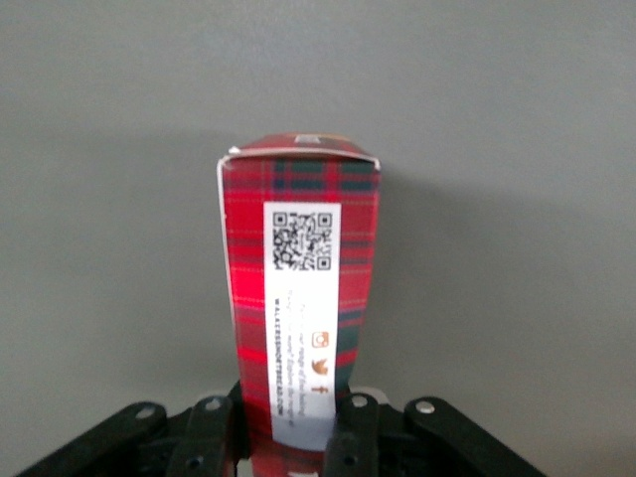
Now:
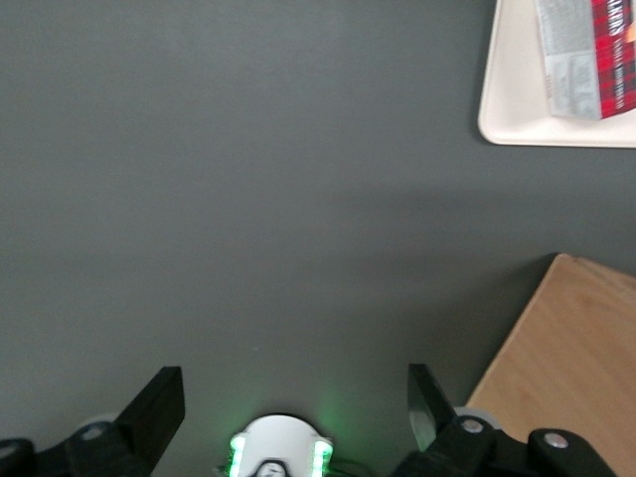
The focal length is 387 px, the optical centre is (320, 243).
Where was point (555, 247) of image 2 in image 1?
out of view
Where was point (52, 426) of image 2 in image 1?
out of view
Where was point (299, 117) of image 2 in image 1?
[424, 142]
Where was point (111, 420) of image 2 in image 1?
on the gripper
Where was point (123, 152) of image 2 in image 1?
[68, 134]
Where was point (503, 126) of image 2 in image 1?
out of view
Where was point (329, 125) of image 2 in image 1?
[472, 167]
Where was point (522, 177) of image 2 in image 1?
out of view
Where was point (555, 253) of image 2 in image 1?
out of view
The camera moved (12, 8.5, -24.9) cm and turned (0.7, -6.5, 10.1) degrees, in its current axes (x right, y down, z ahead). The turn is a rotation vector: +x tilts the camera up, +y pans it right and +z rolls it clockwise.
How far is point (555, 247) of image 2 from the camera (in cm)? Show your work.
In image 1: out of view, so can't triangulate
Depth: about 56.5 cm
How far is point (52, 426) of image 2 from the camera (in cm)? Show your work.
In image 1: out of view, so can't triangulate
Depth: about 76.4 cm
